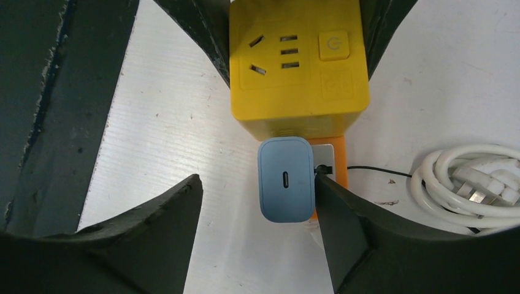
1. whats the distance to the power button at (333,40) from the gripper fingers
3 inches
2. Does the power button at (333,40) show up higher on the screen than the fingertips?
yes
